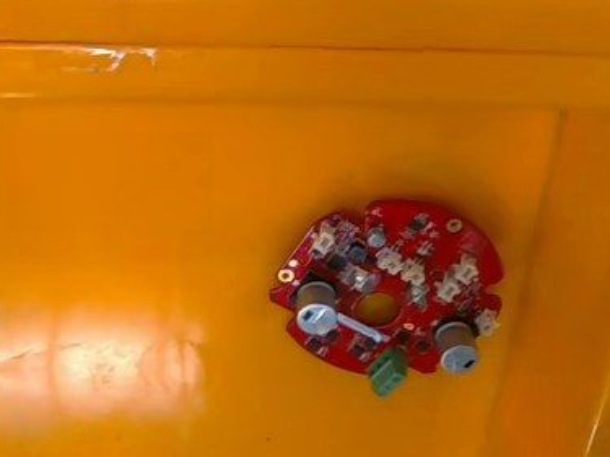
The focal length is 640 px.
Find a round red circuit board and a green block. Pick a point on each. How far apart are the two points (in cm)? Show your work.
Round red circuit board: at (431, 265), depth ≈ 25.4 cm
Green block: at (391, 368), depth ≈ 27.1 cm
Gap across the image ≈ 4.7 cm
Depth gap = 27.1 - 25.4 = 1.7 cm
Total distance = √(gap across the image² + depth gap²) = √(4.7² + 1.7²) = 5.0 cm
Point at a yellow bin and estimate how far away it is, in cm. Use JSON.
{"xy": [134, 25], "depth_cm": 15.9}
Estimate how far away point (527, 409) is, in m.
0.275
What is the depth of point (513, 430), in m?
0.290
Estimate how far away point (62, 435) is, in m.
0.295
